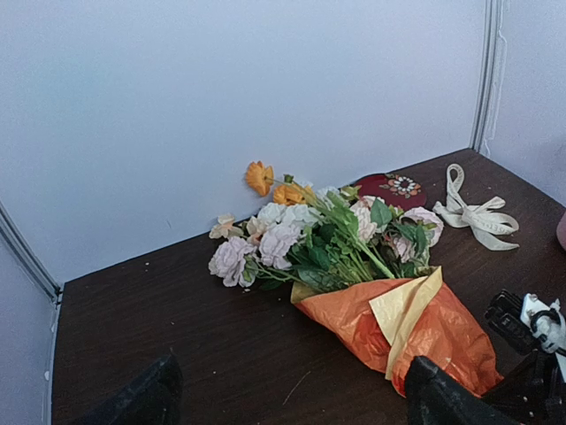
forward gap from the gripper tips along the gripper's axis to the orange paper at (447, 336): 14.7 cm
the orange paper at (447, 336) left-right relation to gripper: right
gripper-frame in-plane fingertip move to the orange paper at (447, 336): right by 17.3 cm and down by 14.8 cm
